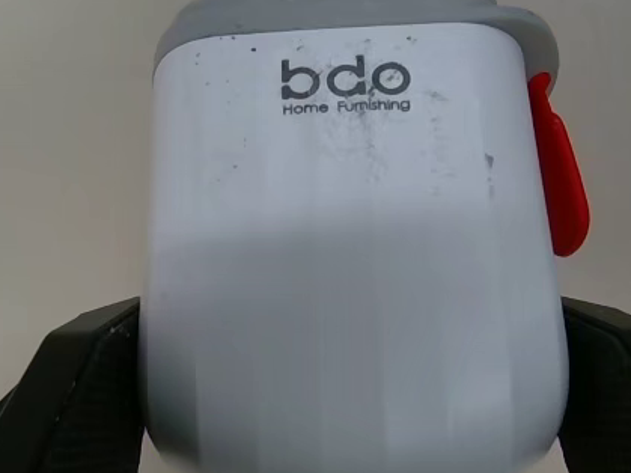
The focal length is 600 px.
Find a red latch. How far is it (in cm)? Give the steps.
Location: (568, 207)
Endpoints: (546, 74), (575, 251)
Size in pixels = √((575 − 546)² + (251 − 74)²) = 179 px
Actual size ≈ 3.1 cm
Distance = focal length × actual size ÷ size in pixels = 600 × 3.1 ÷ 179 = 10.4 cm
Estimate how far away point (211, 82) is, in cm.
8.9
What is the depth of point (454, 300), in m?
0.077
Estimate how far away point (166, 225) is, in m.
0.085
